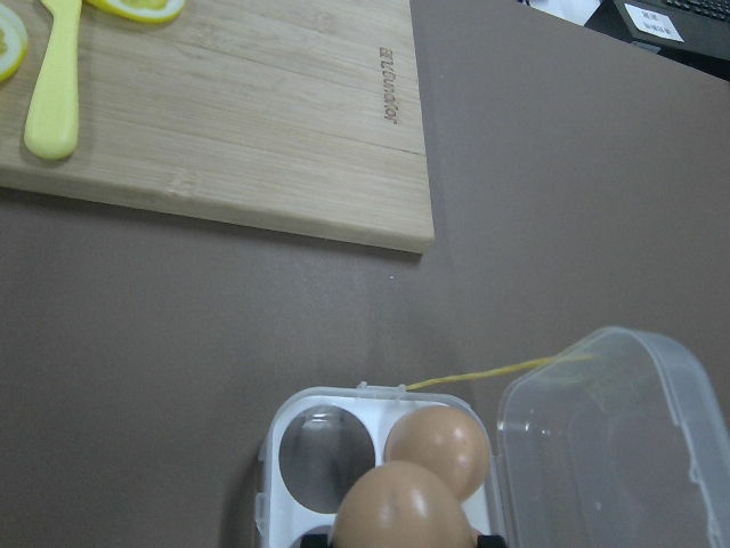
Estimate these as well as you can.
**Question:** Checking: how far is point (642, 301) from my camera right now?
[1] 10 inches
[2] 7 inches
[3] 5 inches
[4] 15 inches
**Answer:** [4]

**Question:** Estimate the camera's range to point (380, 155).
[1] 6 inches
[2] 13 inches
**Answer:** [2]

**Question:** Say how far point (712, 321) is from point (380, 155).
[1] 11 inches
[2] 20 inches
[3] 37 inches
[4] 68 inches
**Answer:** [1]

**Question:** From the camera's point of view, which is nearer: point (181, 427) or point (438, 163)?
[1] point (438, 163)
[2] point (181, 427)
**Answer:** [2]

**Question:** What distance is point (712, 321) from the camera at?
[1] 30 inches
[2] 15 inches
[3] 4 inches
[4] 8 inches
**Answer:** [2]

